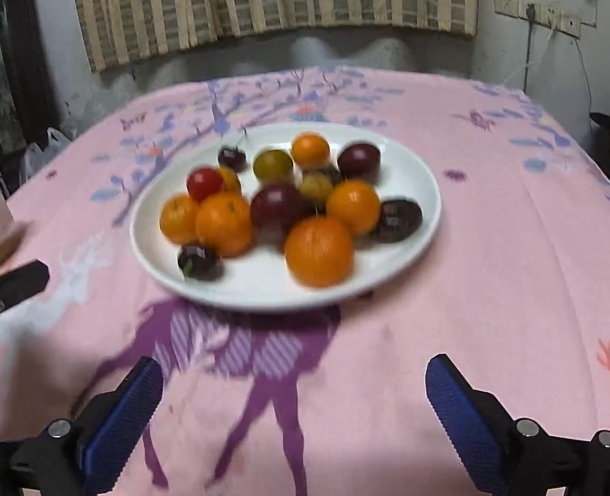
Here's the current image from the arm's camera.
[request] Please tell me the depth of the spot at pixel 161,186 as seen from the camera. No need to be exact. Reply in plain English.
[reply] From the viewpoint of this photo, the spot at pixel 161,186 is 12 in away.
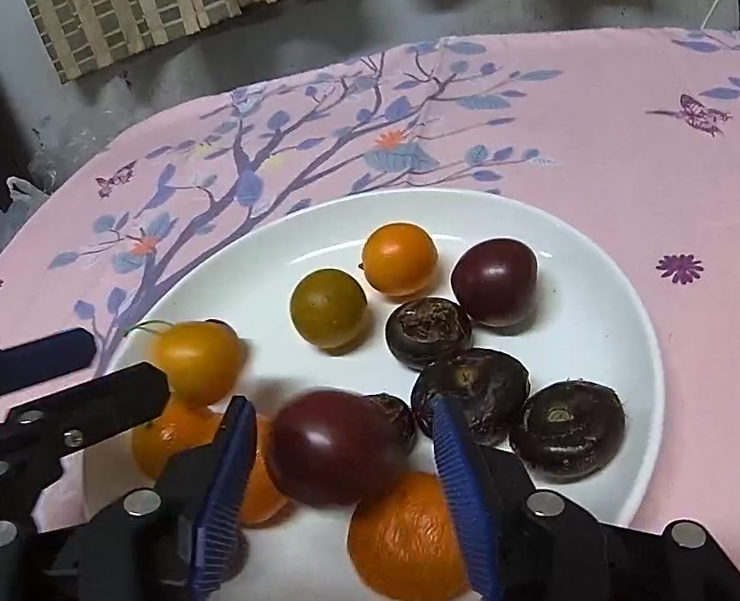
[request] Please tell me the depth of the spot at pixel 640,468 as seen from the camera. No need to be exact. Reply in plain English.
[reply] From the viewpoint of this photo, the spot at pixel 640,468 is 5 in away.
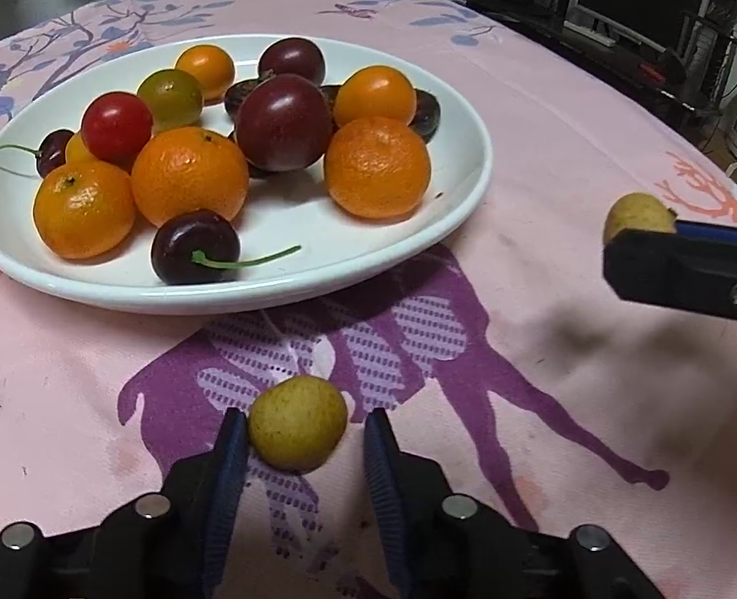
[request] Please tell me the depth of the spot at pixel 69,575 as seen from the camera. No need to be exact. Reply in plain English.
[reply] From the viewpoint of this photo, the spot at pixel 69,575 is 2 in away.
